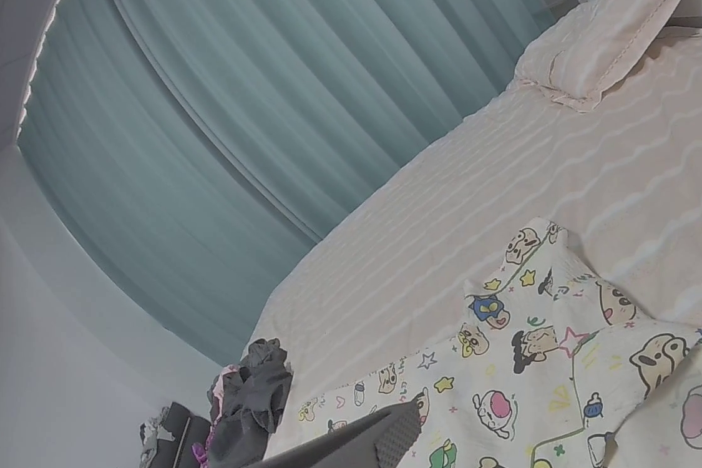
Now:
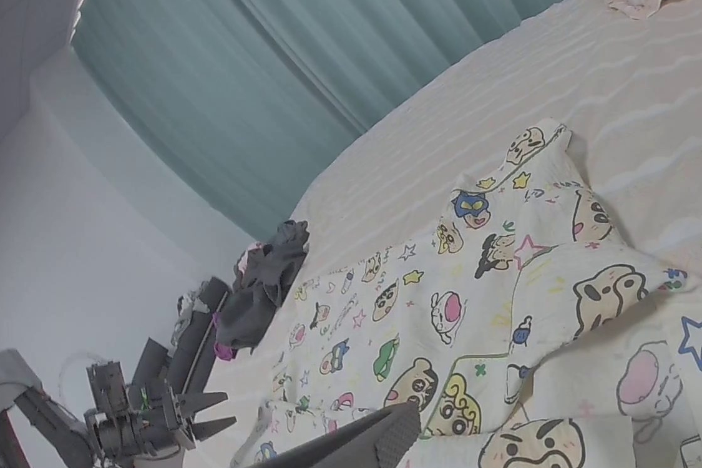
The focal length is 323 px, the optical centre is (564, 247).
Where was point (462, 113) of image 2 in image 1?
[435, 217]
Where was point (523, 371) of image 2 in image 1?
[608, 437]
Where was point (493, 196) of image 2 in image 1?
[505, 296]
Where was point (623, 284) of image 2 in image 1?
[670, 348]
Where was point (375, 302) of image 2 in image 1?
hidden
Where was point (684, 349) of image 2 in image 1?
out of view
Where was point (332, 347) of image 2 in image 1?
hidden
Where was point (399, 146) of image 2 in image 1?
[370, 254]
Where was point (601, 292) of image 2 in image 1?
[655, 358]
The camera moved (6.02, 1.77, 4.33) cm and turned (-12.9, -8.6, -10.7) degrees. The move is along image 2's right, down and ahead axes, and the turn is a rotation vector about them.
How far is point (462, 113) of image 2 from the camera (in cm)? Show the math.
In image 1: (435, 217)
Lens distortion: too large to triangulate
Depth ≈ 60.0 cm
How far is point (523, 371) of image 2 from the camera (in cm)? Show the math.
In image 1: (608, 437)
Lens distortion: too large to triangulate
Depth ≈ 16.4 cm
